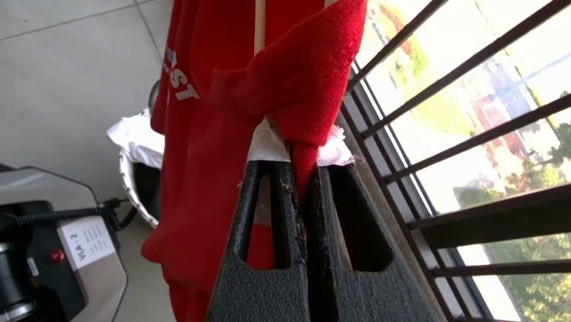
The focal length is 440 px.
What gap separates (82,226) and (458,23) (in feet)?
2.832

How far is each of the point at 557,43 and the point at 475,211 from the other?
37.6 cm

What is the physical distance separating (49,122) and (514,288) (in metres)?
1.229

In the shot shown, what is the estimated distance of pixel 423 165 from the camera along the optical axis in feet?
3.328

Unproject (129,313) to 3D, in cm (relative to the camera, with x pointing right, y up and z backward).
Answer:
(-39.1, -38.0, -108.9)

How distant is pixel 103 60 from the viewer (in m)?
1.313

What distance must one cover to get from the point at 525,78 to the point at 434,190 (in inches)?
14.85

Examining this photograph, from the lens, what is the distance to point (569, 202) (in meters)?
0.729

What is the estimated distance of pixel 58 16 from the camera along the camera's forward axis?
4.292 ft

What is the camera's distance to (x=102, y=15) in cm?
135.0

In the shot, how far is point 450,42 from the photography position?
2.735 ft

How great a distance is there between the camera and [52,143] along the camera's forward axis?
1203 millimetres

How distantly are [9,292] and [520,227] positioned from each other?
1020 millimetres

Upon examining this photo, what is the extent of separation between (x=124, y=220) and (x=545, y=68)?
3.239 ft

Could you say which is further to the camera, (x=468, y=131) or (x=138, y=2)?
(x=138, y=2)

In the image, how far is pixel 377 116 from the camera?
3.604 feet

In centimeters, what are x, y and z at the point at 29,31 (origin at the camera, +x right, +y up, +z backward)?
(-77.1, 38.9, -127.0)

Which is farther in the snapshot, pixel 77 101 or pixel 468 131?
pixel 77 101

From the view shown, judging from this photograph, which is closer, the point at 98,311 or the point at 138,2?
the point at 98,311

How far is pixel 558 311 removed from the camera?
33.52 inches

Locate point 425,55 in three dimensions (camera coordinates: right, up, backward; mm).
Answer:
(279, 212, -898)
